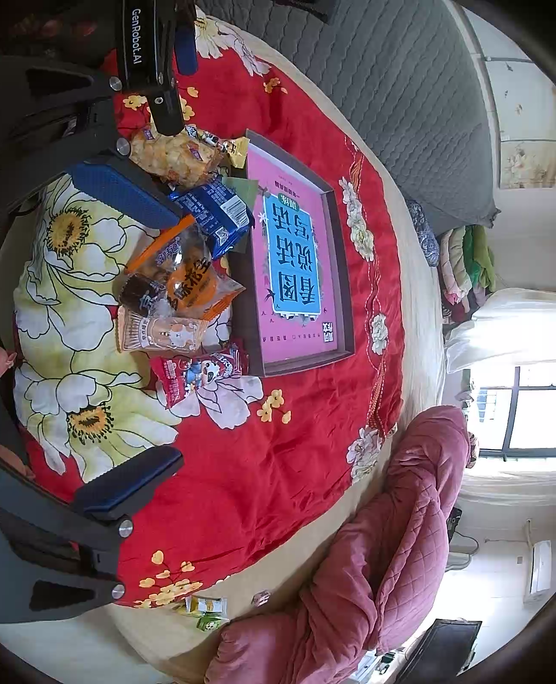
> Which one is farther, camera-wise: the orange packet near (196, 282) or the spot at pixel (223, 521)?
the spot at pixel (223, 521)
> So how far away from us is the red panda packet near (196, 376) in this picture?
0.198 meters
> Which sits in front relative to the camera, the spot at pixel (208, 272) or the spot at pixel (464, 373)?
the spot at pixel (208, 272)
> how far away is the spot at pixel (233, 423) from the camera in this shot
0.255 meters
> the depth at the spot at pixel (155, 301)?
0.180 meters
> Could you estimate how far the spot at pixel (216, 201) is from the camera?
0.207 meters
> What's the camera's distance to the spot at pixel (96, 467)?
0.159 meters
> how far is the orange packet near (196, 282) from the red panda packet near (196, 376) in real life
0.074 meters
